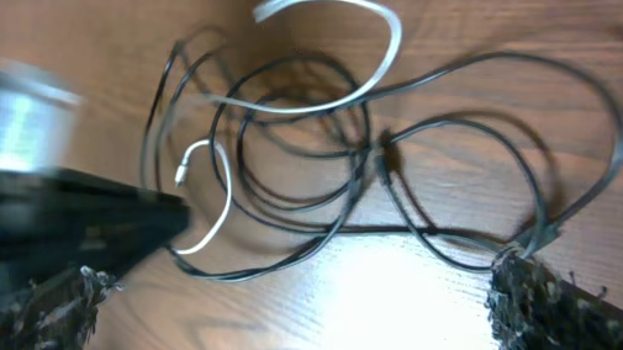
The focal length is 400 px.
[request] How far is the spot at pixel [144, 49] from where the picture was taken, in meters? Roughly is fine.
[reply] About 0.41 m.
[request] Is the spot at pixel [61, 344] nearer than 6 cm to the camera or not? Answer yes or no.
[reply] no
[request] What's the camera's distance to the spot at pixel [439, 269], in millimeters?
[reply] About 305 mm.
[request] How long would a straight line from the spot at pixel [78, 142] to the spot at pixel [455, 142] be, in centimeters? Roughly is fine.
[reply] roughly 45 cm
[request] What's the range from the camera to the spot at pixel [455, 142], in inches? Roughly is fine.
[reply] Around 11 in.
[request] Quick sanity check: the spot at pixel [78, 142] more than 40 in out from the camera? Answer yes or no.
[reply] no
